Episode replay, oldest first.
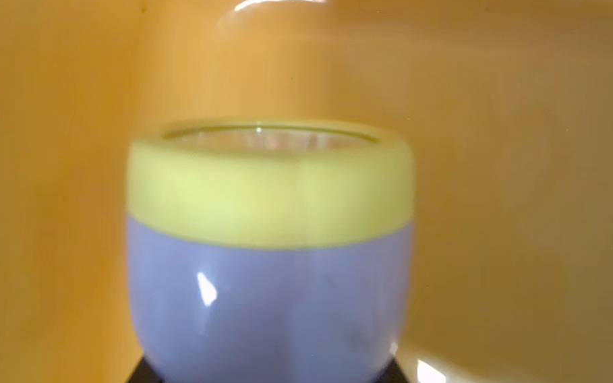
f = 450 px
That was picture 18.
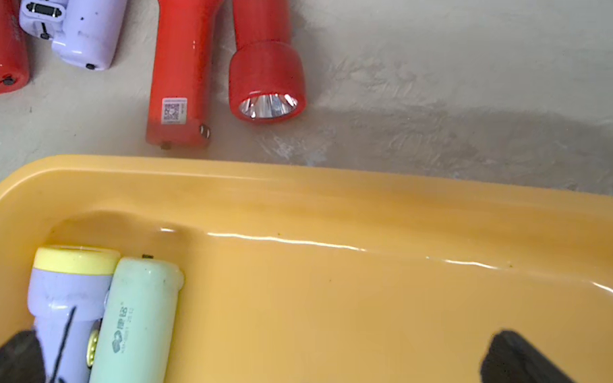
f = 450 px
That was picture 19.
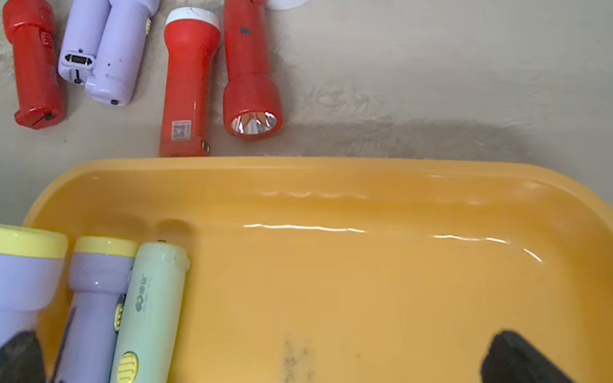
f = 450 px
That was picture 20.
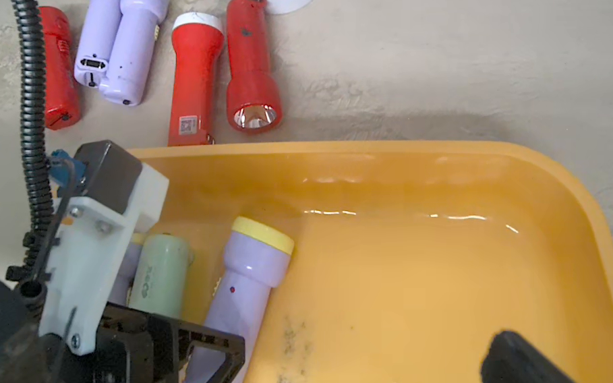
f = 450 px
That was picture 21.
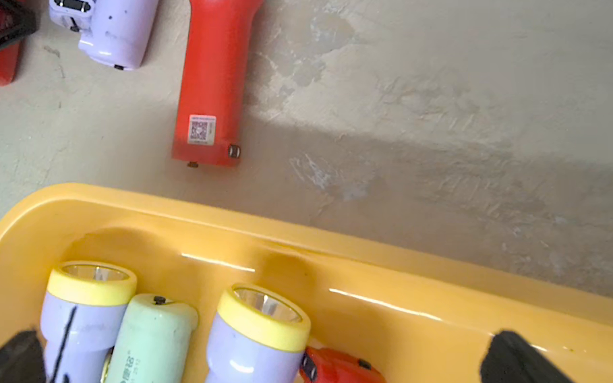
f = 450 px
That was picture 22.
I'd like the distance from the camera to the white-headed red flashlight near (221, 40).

0.245 meters.

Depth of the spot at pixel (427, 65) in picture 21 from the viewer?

0.380 meters.

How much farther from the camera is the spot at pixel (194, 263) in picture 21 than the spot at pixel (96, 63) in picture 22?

0.065 meters.

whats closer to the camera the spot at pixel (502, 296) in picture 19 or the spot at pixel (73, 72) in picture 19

The spot at pixel (502, 296) in picture 19.

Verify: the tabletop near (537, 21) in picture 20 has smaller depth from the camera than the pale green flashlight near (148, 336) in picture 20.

No.

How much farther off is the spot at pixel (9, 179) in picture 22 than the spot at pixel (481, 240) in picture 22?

0.062 meters.

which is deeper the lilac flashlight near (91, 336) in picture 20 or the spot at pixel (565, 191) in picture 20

The lilac flashlight near (91, 336) in picture 20.

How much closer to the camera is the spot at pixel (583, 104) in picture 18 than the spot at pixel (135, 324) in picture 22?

0.121 meters.

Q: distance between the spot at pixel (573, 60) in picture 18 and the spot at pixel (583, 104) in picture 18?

0.010 meters.

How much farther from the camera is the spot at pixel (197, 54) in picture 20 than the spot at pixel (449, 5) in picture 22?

0.102 meters.

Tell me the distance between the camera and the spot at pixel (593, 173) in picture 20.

0.323 meters.

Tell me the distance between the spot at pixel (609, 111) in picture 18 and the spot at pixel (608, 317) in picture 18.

0.046 meters.

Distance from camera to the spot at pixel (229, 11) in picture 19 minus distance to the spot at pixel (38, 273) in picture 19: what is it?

0.064 meters.

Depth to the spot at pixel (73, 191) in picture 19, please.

0.243 meters.

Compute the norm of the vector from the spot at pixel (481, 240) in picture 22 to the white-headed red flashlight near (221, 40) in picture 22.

0.168 meters.

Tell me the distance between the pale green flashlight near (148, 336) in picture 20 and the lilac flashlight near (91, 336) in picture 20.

0.042 meters.

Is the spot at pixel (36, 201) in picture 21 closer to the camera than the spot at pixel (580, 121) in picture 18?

No.

